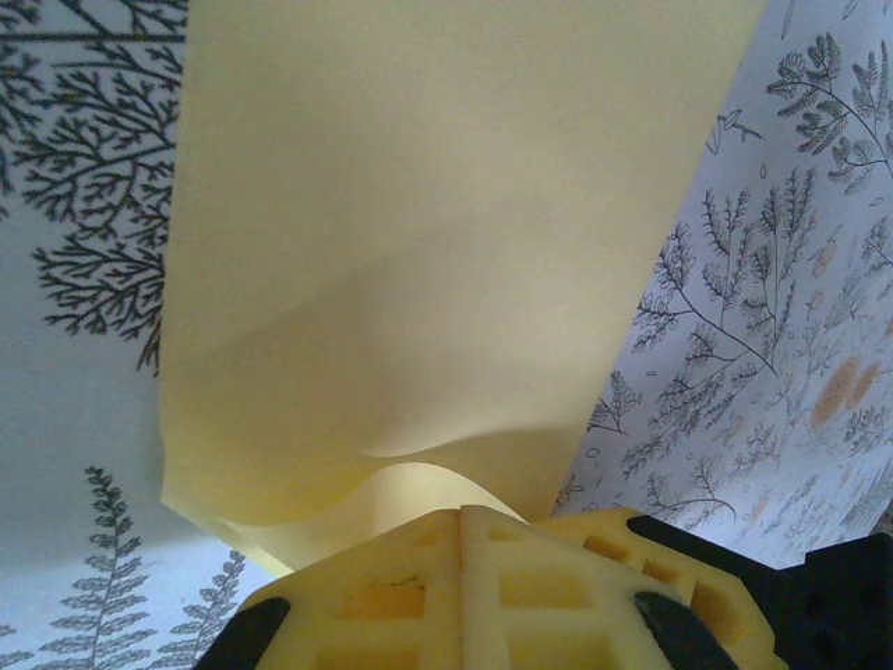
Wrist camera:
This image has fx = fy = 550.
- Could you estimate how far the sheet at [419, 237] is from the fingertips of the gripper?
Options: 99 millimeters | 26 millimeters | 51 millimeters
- 51 millimeters
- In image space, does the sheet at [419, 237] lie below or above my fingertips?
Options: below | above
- above
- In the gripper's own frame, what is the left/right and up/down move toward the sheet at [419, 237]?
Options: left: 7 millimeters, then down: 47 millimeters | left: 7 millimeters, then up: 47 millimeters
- left: 7 millimeters, then up: 47 millimeters
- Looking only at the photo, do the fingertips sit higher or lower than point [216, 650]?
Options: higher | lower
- higher
